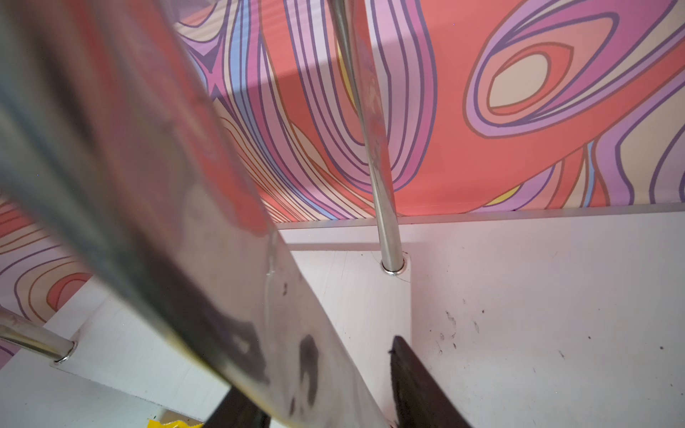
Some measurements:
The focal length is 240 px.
sensor-to-surface at (499,72) distance (meters):
0.29
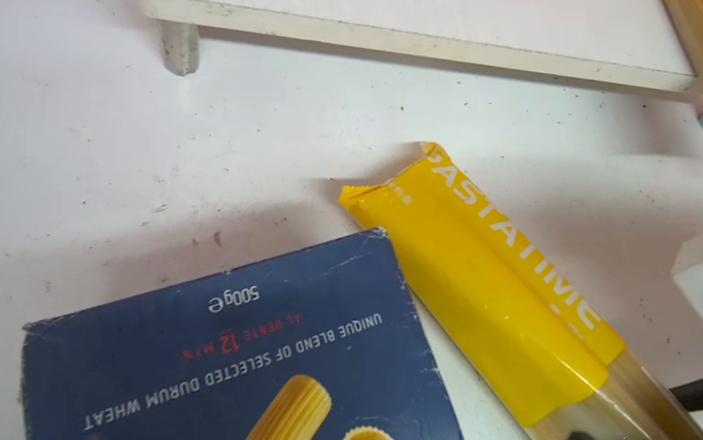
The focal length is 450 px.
sensor-to-surface at (47,422) distance (meters):
0.14
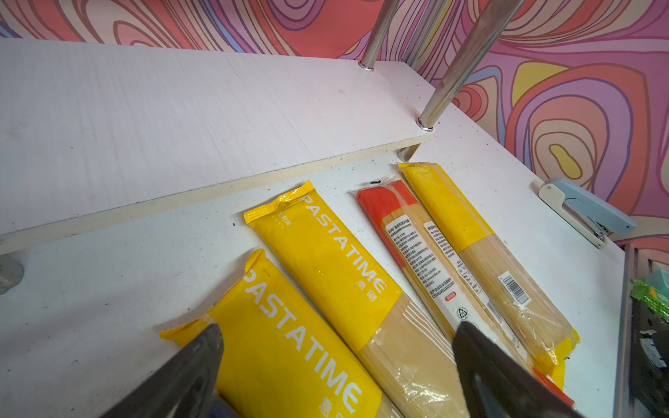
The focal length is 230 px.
sensor-to-surface at (487,134) distance (meters):
0.62
